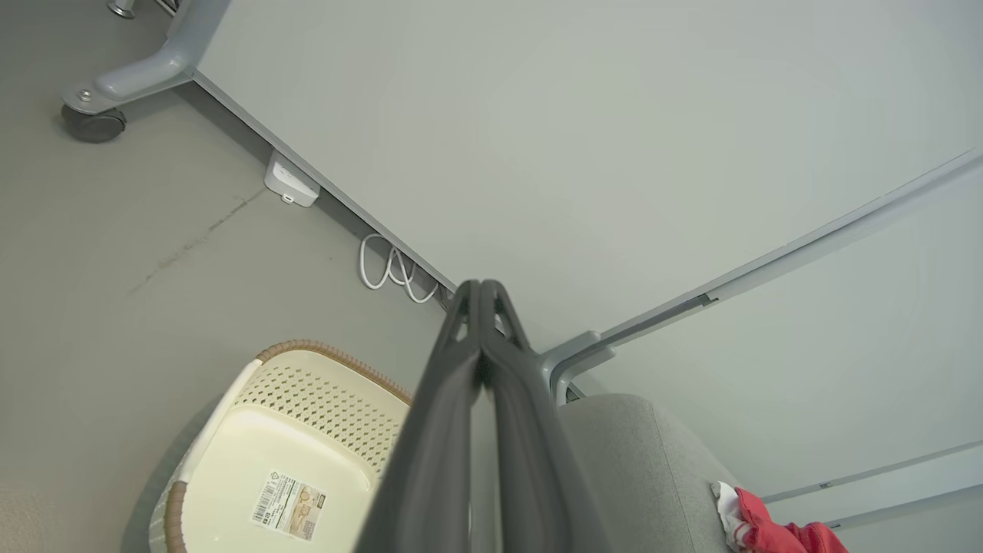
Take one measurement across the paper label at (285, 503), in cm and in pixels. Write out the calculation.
True size ≈ 7.7 cm
Opposite edges: (260, 495), (319, 514)
Apparent size = √((319 - 260)² + (514 - 495)²) = 62 px
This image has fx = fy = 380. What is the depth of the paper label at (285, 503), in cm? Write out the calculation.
Distance from the camera = focal length · true size / apparent size = 380 · 7.7 / 62 = 47.2 cm
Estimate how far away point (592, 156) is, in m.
0.64
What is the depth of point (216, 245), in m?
0.55
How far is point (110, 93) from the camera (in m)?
0.47
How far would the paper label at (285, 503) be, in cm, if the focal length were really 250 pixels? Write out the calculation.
Distance from the camera = focal length · true size / apparent size = 250 · 7.7 / 62 = 31.0 cm
